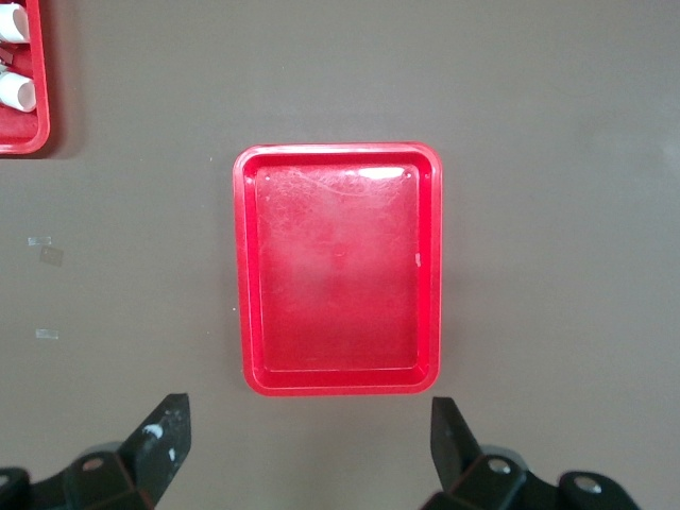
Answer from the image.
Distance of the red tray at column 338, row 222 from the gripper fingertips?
40.5 centimetres.

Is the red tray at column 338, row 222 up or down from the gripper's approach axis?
Up.

